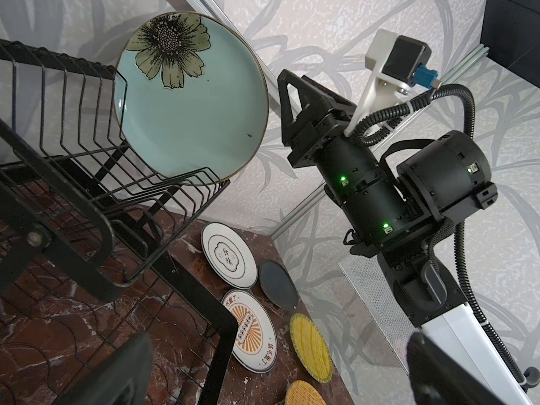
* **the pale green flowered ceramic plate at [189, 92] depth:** 0.345 meters
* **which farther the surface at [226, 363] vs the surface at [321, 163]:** the surface at [226, 363]
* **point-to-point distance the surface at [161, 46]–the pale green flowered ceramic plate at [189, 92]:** 0.058 meters
